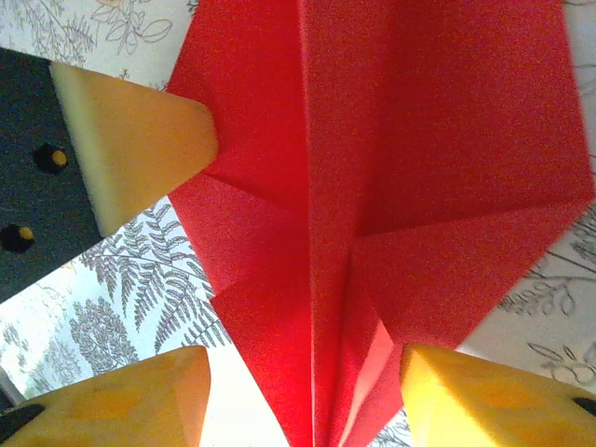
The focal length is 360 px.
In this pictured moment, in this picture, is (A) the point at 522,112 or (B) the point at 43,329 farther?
(B) the point at 43,329

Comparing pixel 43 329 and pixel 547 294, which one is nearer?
pixel 547 294

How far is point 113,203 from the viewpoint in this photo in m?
0.075

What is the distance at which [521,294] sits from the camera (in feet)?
0.303

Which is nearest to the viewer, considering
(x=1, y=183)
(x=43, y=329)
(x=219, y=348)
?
(x=1, y=183)

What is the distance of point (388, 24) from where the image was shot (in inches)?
3.58

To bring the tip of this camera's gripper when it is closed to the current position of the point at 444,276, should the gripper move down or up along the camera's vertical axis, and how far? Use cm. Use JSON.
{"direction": "up", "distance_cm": 2.2}

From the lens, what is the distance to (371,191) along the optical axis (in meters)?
0.102

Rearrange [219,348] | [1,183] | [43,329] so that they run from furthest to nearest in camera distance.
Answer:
1. [43,329]
2. [219,348]
3. [1,183]

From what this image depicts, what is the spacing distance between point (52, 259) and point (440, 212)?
0.300 feet

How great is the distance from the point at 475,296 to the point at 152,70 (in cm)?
15.7

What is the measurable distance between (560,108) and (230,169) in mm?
85

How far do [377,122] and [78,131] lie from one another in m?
0.070

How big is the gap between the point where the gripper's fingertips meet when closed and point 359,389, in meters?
0.024

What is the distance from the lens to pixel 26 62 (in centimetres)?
6.6

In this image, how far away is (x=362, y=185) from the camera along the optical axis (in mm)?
100

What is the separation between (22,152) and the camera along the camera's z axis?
68 millimetres

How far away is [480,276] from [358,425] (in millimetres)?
59

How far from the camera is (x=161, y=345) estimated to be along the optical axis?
18.3 centimetres

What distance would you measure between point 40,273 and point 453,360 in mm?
88

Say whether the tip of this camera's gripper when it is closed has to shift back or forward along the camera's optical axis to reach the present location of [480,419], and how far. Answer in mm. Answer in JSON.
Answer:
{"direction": "back", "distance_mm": 36}

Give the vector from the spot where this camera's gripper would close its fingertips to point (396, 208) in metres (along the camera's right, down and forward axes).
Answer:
(0.025, -0.040, 0.008)

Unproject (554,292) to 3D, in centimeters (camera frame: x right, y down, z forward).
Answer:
(6.2, 1.7, 8.8)

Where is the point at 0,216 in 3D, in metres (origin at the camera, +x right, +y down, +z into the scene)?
(-0.057, -0.001, 0.069)

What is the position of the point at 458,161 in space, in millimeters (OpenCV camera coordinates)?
(41, -16, 93)

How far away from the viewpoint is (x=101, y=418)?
2.37 inches

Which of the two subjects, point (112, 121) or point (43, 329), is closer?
point (112, 121)
